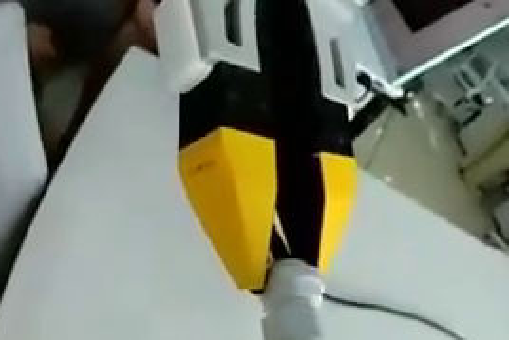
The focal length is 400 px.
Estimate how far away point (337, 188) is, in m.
0.15
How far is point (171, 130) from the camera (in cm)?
44.9
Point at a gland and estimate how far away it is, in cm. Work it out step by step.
Position in the image: (295, 310)
Endpoints: (263, 312), (320, 312)
Apparent span = 320 - 263 = 57 px
Actual span ≈ 1.7 cm
Distance from the camera = focal length × actual span / apparent span = 400 × 1.7 / 57 = 11.9 cm
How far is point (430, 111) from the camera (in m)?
4.01
